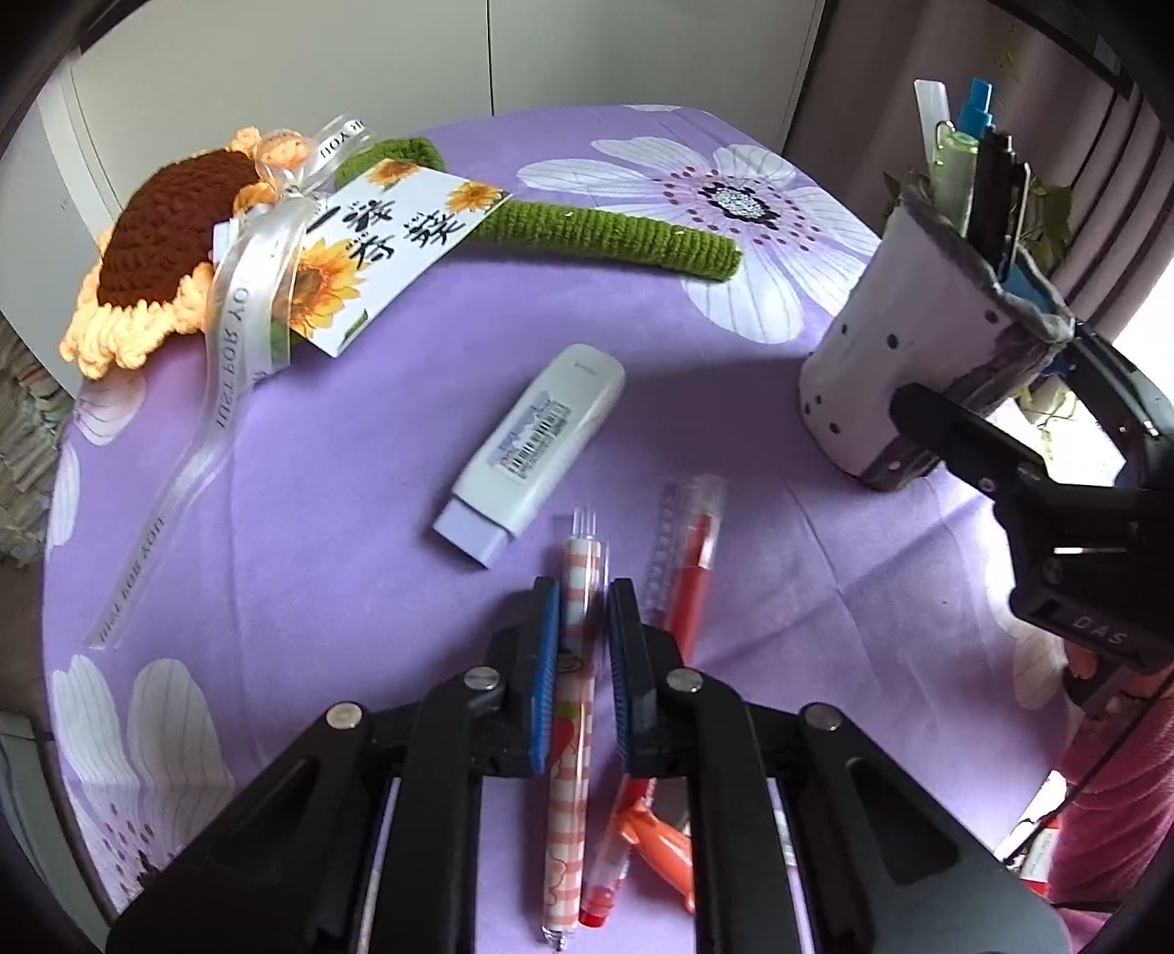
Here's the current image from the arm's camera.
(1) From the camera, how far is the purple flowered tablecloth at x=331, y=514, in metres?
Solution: Approximately 0.133 metres
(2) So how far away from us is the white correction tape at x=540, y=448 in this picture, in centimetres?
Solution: Approximately 13.0 centimetres
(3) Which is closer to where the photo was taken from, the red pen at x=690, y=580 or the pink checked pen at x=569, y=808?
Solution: The pink checked pen
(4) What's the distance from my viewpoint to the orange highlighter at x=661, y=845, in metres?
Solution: Approximately 0.084 metres
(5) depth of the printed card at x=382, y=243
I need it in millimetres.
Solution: Approximately 156 millimetres
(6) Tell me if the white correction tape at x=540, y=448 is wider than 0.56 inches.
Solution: Yes
